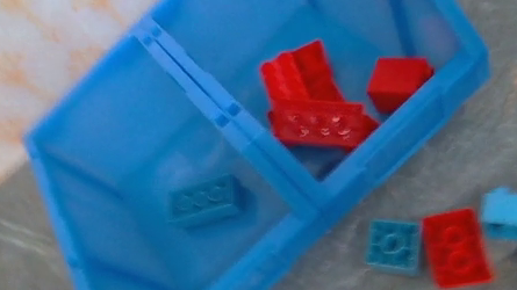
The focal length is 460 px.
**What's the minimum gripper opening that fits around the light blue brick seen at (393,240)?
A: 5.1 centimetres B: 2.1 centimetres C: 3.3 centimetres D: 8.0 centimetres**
C

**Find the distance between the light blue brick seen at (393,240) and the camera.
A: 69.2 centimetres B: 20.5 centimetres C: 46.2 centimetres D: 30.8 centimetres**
D

